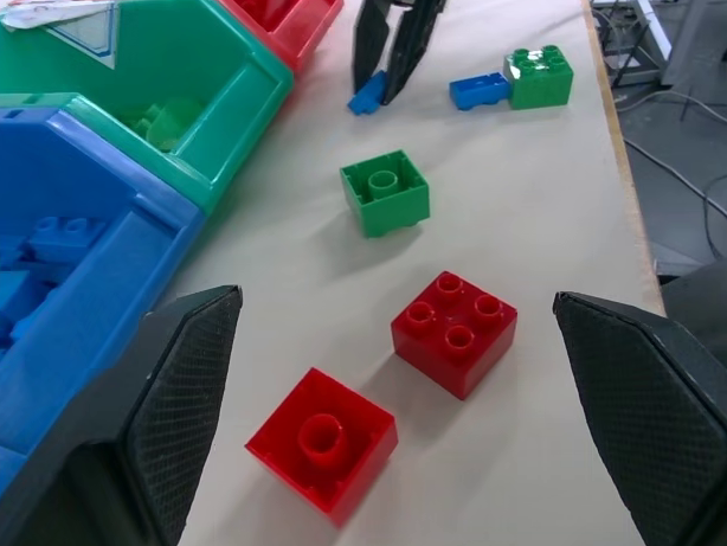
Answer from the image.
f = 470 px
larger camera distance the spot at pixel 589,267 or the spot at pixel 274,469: the spot at pixel 589,267
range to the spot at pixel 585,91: 281 mm
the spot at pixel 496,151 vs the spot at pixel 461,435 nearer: the spot at pixel 461,435
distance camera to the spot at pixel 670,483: 64 mm
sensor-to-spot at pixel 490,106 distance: 283 mm
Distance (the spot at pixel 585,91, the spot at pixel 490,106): 58 mm
